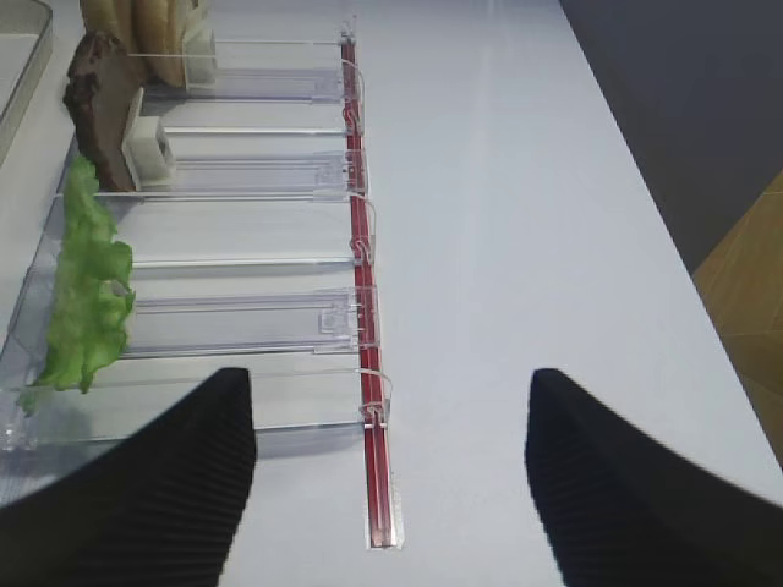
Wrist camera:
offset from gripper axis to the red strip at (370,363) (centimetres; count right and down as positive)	[-1.2, 8.8]
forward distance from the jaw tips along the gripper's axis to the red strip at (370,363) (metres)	0.181
